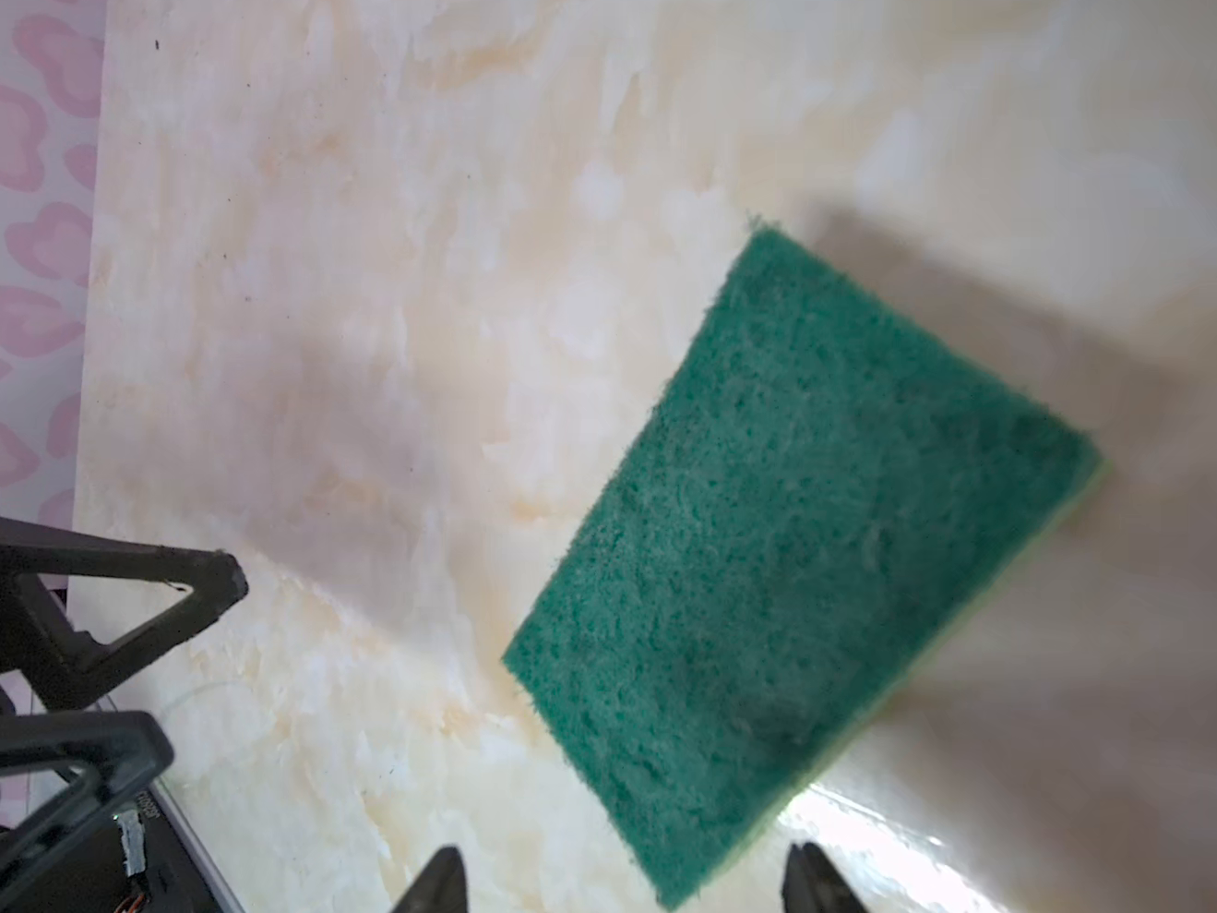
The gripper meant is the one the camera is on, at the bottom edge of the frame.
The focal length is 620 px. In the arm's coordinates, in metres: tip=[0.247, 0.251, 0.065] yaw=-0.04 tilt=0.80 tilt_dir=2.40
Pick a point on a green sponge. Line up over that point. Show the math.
Green sponge: at (840, 476)
Where the gripper would land: (728, 802)
Gap right in the picture ≈ 0.023 m
Gap up in the picture ≈ 0.059 m
Picture right, in the arm's axes = (cos(yaw), sin(yaw)) = (cos(-0.04), sin(-0.04)) = (0.999, -0.040)
Picture up, in the arm's axes = (-sin(yaw), cos(yaw)) = (0.040, 0.999)
Move = gap right × picture right + gap up × picture up = 0.023 × (0.999, -0.040) + 0.059 × (0.040, 0.999) = (0.025, 0.058) m
Target = tip + move = (0.247, 0.251) + (0.025, 0.058) = (0.272, 0.309) m
Length of the move = √(0.025² + 0.058²) = 0.063 m
Lined up to begin with (within 0.02 m)? 0.063 ≥ 0.02, so no
